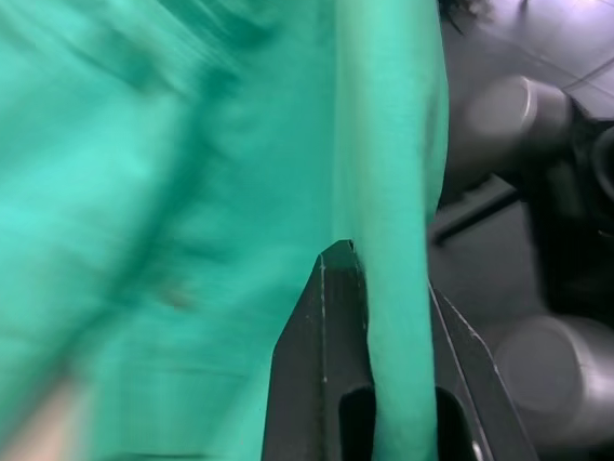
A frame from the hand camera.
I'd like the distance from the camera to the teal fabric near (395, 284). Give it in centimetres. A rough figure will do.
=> Approximately 6 centimetres.
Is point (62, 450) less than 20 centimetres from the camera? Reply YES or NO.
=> YES
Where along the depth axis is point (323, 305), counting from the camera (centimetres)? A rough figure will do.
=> 7 centimetres or so.
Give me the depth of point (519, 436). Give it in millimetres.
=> Approximately 56 millimetres.
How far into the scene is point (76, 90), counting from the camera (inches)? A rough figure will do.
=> Estimated at 7 inches.
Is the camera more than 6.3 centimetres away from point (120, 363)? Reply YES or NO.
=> YES
